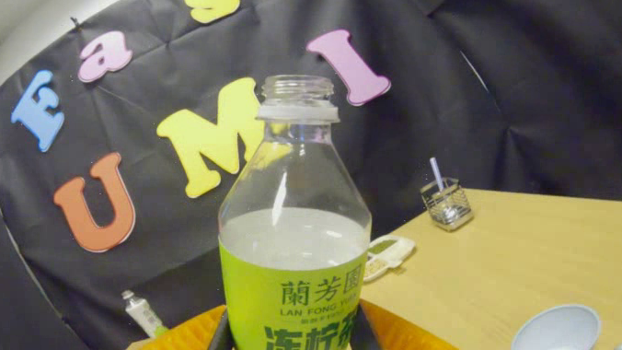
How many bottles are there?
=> There are two bottles.
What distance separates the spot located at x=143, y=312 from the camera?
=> 20.1 inches
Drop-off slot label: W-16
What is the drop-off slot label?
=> The drop-off slot label is W-16.
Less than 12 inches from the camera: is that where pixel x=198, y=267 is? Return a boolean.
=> false
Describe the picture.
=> An uncapped clear bottle with a green label stands close to the camera, with a wooden table and a black backdrop covered in colourful letters behind it.
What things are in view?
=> Bottles, colourful letters, black backdrop, table, small wire basket, white round object
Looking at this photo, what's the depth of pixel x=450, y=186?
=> 23.6 inches
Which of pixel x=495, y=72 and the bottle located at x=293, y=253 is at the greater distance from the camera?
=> pixel x=495, y=72
